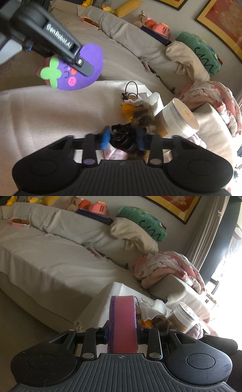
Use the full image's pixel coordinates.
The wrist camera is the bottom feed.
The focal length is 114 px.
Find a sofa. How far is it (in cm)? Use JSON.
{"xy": [45, 261], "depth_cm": 43.5}
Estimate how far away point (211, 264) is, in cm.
84.7
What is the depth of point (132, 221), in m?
0.81
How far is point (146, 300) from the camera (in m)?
0.42
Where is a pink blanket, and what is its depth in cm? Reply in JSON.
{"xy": [166, 268], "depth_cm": 66.6}
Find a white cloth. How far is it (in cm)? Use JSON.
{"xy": [153, 307], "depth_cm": 28.4}
